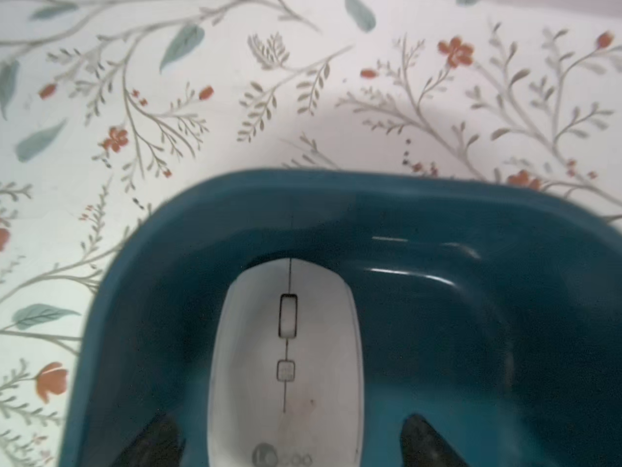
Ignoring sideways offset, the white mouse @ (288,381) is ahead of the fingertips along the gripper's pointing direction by 2.7 centimetres.
